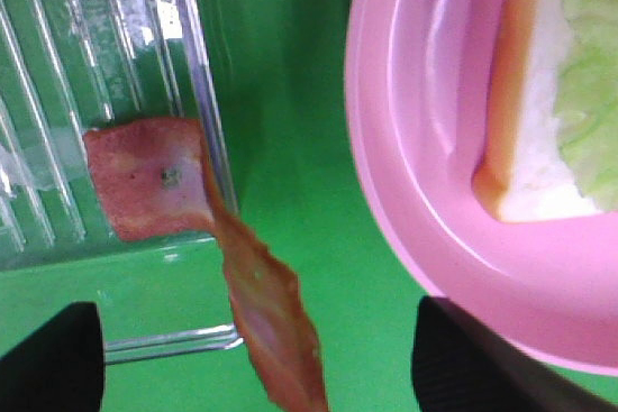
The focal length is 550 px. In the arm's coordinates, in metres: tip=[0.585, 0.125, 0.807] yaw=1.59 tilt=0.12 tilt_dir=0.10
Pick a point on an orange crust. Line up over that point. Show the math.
Orange crust: pixel (491, 179)
Spot straight below the gripper: (255, 338)
Error right in the picture ≈ 0.073 m
Error up in the picture ≈ 0.012 m
Picture right, in the arm's axes = (cos(yaw), sin(yaw)) = (cos(1.59), sin(1.59)) = (-0.019, 1.000)
Picture up, in the arm's axes = (-sin(yaw), cos(yaw)) = (-1.000, -0.019)
Move = error right × picture right + error up × picture up = 0.073 × (-0.019, 1.000) + 0.012 × (-1.000, -0.019) = (-0.013, 0.073) m
Goal = tip + move = (0.585, 0.125) + (-0.013, 0.073) = (0.572, 0.198) m
Length of the move = √((-0.013)² + 0.073²) = 0.074 m
Lined up before the move (within 0.02 m)? 0.074 ≥ 0.02, so no
